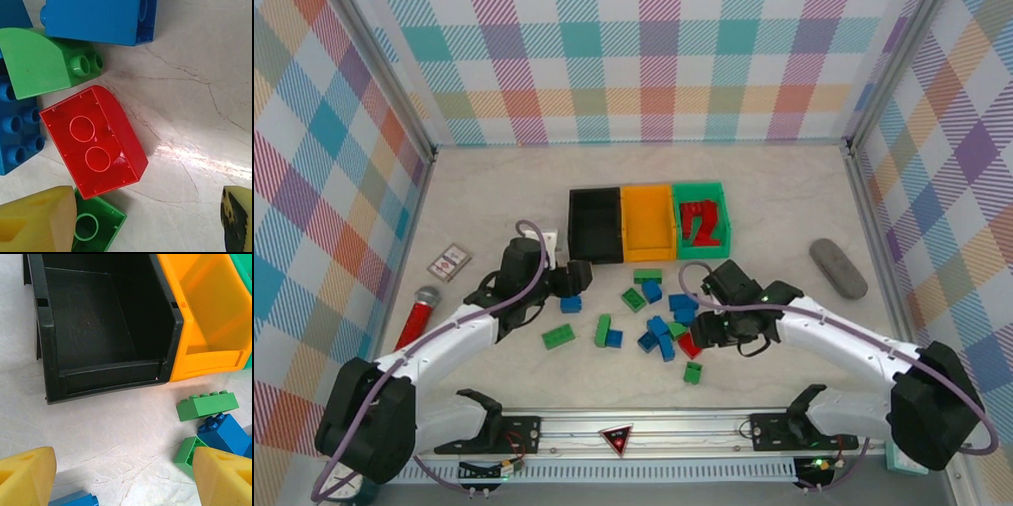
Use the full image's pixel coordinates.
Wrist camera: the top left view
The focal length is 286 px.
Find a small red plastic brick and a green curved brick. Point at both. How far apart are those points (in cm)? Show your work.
Small red plastic brick: pixel (94, 141), depth: about 13.4 cm
Green curved brick: pixel (45, 61), depth: about 11.9 cm
Difference across the image: about 4.0 cm
Depth difference = 13.4 - 11.9 = 1.5 cm
Straight-line distance = sqrt(difference across the image^2 + depth difference^2) = sqrt(4.0^2 + 1.5^2) = 4.3 cm
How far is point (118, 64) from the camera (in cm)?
14.4
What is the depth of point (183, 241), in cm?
15.6
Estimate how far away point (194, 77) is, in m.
0.136
